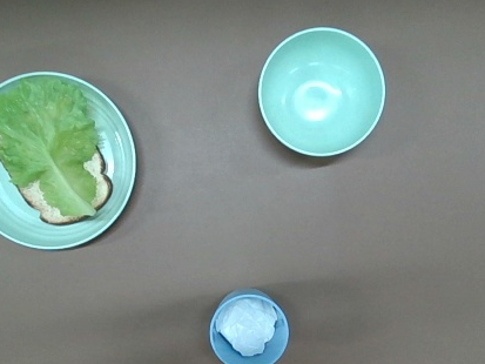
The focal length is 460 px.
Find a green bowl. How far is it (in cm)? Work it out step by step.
Location: (321, 89)
Edges: (321, 27), (321, 156)
Size in the image = 156 − 27 = 129 px
Actual size ≈ 13.5 cm
Depth = focal length × actual size / size in the image = 460 × 13.5 / 129 = 48.1 cm
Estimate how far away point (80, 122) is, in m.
0.50
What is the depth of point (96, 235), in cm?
52.1
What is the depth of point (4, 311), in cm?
55.3
